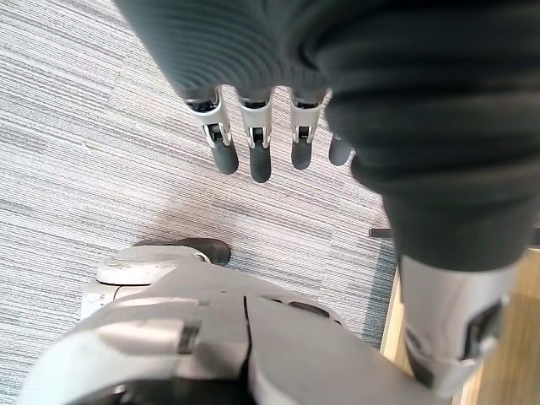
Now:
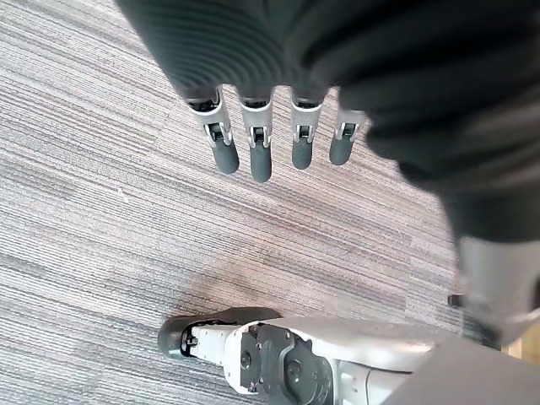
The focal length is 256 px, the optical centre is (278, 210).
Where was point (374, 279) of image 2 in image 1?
[307, 217]
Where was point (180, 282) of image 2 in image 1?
[143, 219]
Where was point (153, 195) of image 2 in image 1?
[113, 148]
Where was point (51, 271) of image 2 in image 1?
[37, 210]
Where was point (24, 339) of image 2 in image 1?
[25, 261]
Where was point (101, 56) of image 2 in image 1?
[51, 16]
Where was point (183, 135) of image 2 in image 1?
[134, 92]
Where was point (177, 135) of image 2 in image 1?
[129, 92]
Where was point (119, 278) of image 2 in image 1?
[93, 216]
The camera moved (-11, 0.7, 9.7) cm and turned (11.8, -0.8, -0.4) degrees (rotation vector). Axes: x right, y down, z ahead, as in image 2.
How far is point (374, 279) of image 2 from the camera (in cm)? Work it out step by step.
Same point in image 1: (307, 217)
Lens distortion: small
Without the rotation = (307, 217) rotated by (-11.8, 0.8, 0.4) degrees = (311, 271)
Disparity in x = 311 − 374 = -63 px
Pixels from centre = 311 − 278 = 33 px
Depth = (focal length × move right − pixels from centre × move ahead) / disparity = (256 × (-11) − 33 × 9.7) / (-63) = (-2816 − 320.1) / (-63) = -3136.1 / (-63) = 49.8 cm
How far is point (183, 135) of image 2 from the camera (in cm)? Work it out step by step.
Same point in image 1: (134, 92)
Lens distortion: small
Without the rotation = (134, 92) rotated by (-11.8, 0.8, 0.4) degrees = (149, 151)
Disparity in x = 149 − 183 = -34 px
Pixels from centre = 149 − 278 = -129 px
Depth = (focal length × move right − pixels from centre × move ahead) / disparity = (256 × (-11) − (-129) × 9.7) / (-34) = (-2816 − (-1251.3)) / (-34) = -1564.7 / (-34) = 46.0 cm
